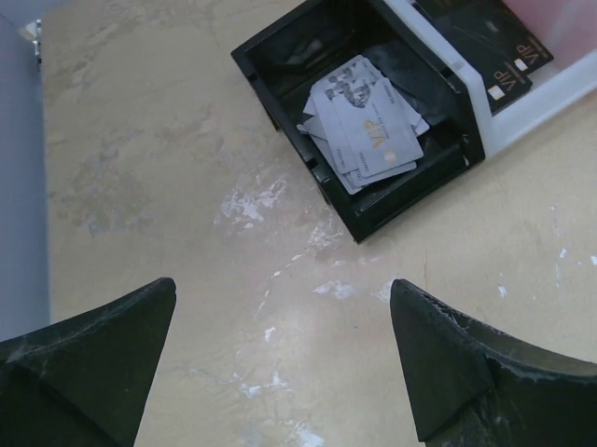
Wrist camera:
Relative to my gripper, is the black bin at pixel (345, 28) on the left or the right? right
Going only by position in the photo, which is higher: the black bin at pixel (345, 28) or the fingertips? the black bin at pixel (345, 28)
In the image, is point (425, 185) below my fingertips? no
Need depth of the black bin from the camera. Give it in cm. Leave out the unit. 33.1
